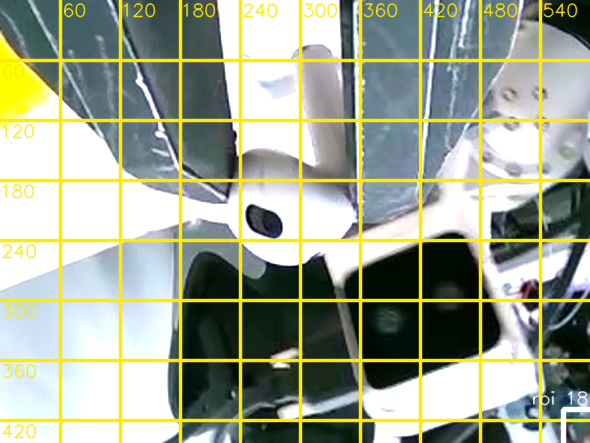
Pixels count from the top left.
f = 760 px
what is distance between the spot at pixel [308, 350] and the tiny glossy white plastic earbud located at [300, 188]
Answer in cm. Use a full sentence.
From the spot at pixel [308, 350] to the tiny glossy white plastic earbud located at [300, 188] it is 13.5 cm.

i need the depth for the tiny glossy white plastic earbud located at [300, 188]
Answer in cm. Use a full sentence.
The scene depth at the tiny glossy white plastic earbud located at [300, 188] is 9.9 cm.

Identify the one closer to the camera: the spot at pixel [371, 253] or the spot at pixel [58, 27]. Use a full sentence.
For the spot at pixel [371, 253] versus the spot at pixel [58, 27], closer to the camera is the spot at pixel [58, 27].

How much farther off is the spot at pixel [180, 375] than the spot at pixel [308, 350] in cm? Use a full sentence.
How much farther the spot at pixel [180, 375] is than the spot at pixel [308, 350] from the camera: 78.3 cm.

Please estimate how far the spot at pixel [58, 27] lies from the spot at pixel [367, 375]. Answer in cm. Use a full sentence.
The vector from the spot at pixel [58, 27] to the spot at pixel [367, 375] has a length of 15.4 cm.

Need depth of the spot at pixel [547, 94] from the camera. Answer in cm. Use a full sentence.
The spot at pixel [547, 94] appears at a camera distance of 27.9 cm.

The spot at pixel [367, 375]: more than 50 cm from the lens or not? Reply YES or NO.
NO

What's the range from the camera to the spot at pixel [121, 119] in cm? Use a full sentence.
From where the picture was taken, the spot at pixel [121, 119] is about 7.4 cm away.

